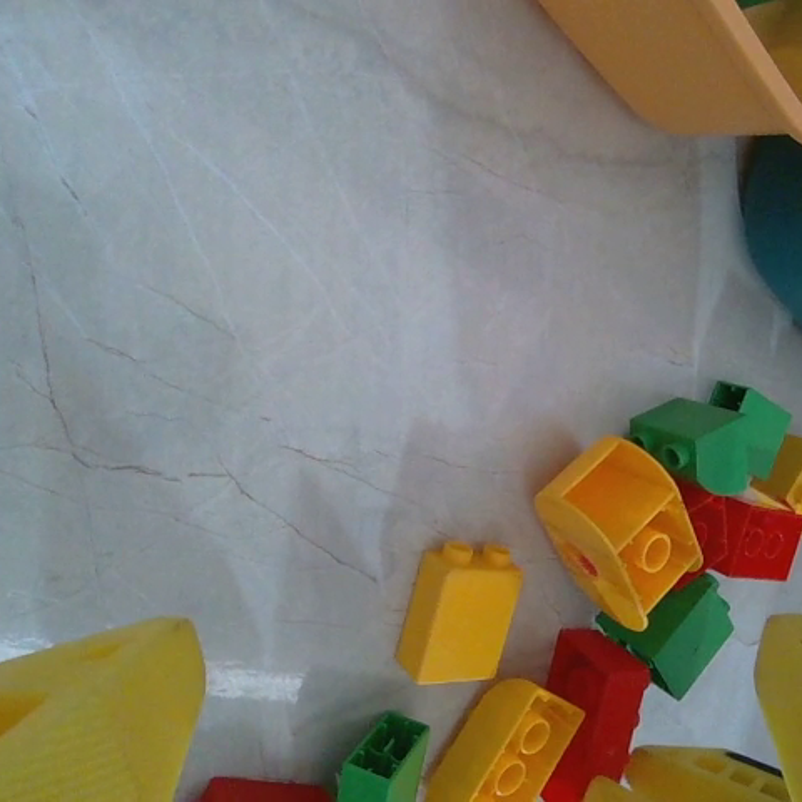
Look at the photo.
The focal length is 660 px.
> Should I advise someone starting from the yellow brick @ column 466, row 593 to search to the left in the image for the orange lego @ column 610, row 510?
A. yes
B. no
B
> Mirror the photo across its vertical centre line. From the yellow brick @ column 466, row 593, which way is the orange lego @ column 610, row 510 now, right or left?
A. right
B. left
B
> In a y-up frame laid over the photo, is the y component of the offset vector from the yellow brick @ column 466, row 593 toward the green lego @ column 385, row 767 positive or negative?
A. positive
B. negative
B
> Suppose I rotate this shot 90° counterclockwise to make it portrait. Will the green lego @ column 385, row 767 sit higher or lower in the frame than the green brick @ column 767, row 418?
A. higher
B. lower
B
> Which side of the green brick @ column 767, row 418, left or right as the camera sees it, would you poke so that it slides closer to the green lego @ column 385, row 767?
A. left
B. right
B
